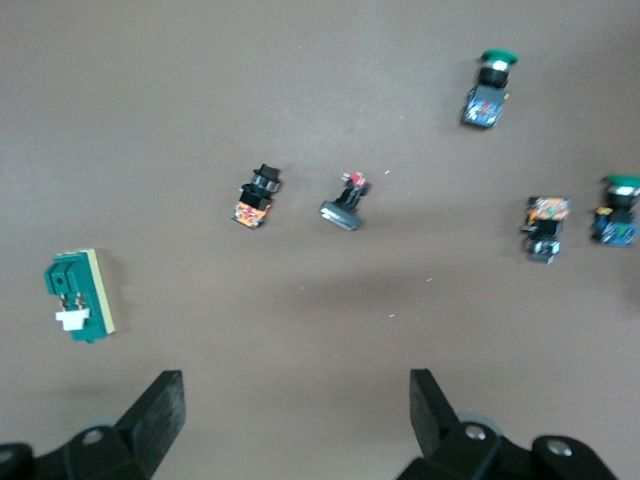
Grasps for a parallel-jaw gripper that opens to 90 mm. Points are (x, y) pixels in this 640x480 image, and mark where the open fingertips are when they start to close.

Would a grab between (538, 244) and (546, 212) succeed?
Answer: No

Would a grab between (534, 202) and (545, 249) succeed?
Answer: No

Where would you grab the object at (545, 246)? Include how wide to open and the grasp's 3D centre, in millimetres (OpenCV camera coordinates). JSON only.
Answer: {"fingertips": [[515, 225], [563, 231]], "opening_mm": 56, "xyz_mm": [259, -16, 458]}

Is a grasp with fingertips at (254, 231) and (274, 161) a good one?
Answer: Yes

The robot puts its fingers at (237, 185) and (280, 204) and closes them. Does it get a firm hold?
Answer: Yes

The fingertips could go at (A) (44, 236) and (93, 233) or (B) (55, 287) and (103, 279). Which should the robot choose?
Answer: B

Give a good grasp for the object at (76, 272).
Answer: [[56, 298], [116, 313]]

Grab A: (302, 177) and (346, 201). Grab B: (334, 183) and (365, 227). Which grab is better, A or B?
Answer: B

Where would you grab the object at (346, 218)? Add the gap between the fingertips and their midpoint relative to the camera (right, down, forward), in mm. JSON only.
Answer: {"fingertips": [[320, 189], [368, 226]], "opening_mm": 74, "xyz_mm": [27, -41, 472]}

